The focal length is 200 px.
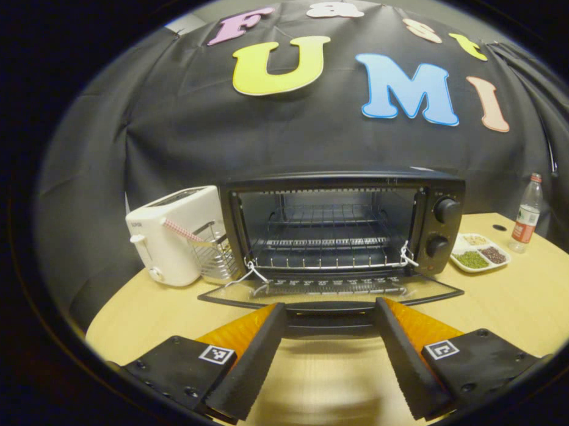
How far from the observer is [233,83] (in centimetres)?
50.0

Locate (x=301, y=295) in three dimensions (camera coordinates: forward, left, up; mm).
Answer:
(279, -22, -147)

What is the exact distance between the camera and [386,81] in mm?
421

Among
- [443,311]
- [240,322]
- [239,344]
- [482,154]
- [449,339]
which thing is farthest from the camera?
[482,154]

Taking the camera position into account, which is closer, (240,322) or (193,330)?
(240,322)

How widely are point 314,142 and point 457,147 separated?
48.6 centimetres

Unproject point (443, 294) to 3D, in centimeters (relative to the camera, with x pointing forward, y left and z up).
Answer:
(20.6, -24.3, -15.0)

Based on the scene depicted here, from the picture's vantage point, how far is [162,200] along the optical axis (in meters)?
0.40

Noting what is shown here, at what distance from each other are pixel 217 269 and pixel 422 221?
354 mm

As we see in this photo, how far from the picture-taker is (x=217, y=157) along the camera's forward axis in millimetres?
592

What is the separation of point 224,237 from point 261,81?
1.775 ft

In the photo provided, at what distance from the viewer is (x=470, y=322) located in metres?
0.13

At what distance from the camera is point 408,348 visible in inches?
2.30

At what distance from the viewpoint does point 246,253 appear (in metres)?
0.31

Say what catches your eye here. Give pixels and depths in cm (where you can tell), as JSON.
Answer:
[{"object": "wire basket", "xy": [213, 256]}, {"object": "white toaster", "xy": [173, 236], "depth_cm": 31.0}, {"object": "black electric oven", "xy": [336, 223]}, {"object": "plastic bottle", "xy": [526, 213]}]

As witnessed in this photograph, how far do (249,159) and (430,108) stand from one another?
0.62m

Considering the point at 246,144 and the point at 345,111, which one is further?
the point at 246,144

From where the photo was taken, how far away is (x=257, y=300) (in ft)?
0.95
